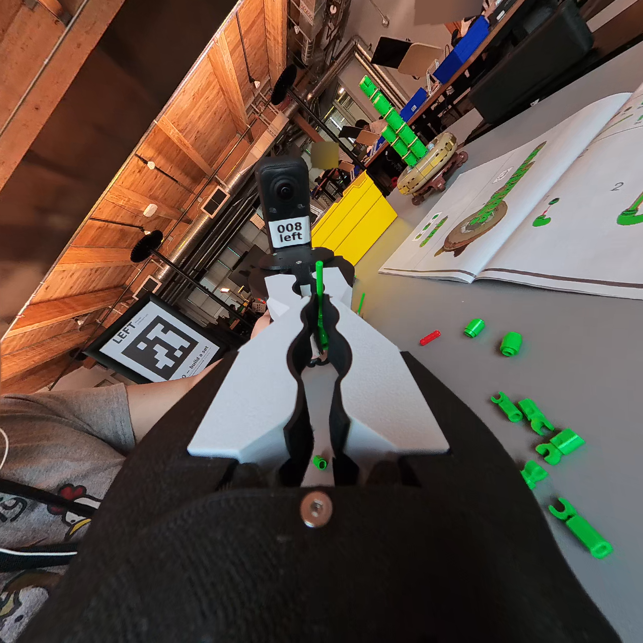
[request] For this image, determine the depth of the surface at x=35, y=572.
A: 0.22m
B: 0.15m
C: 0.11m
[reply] A
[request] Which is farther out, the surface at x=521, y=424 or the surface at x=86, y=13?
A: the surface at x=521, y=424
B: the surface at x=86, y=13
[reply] B
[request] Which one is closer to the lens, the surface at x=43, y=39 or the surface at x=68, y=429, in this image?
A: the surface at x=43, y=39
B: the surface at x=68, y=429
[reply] B
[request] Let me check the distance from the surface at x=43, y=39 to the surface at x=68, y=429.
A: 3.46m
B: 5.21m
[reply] A
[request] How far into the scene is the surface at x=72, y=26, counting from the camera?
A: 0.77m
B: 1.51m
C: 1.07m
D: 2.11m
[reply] D
